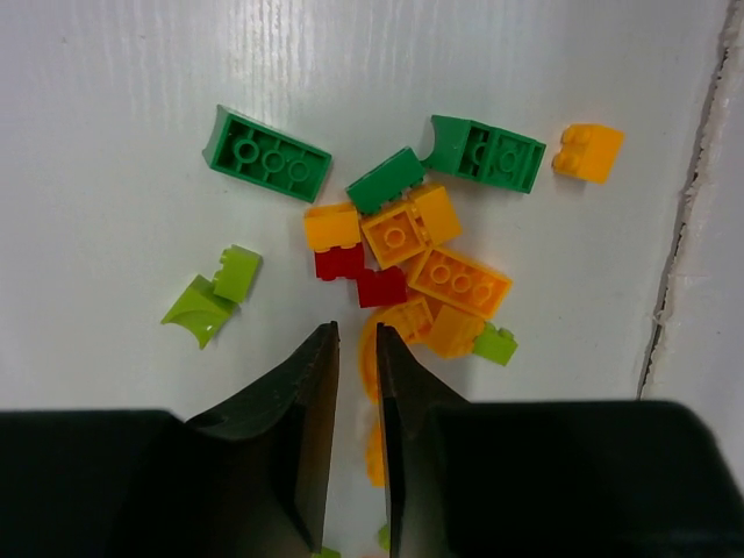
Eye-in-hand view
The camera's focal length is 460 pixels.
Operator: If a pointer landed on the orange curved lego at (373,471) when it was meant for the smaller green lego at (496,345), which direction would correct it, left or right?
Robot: right
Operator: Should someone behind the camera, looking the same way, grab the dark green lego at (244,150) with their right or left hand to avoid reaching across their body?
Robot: left
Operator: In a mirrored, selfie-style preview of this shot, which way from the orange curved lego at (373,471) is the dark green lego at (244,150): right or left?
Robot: right
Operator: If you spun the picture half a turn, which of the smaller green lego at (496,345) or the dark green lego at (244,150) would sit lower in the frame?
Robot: the dark green lego
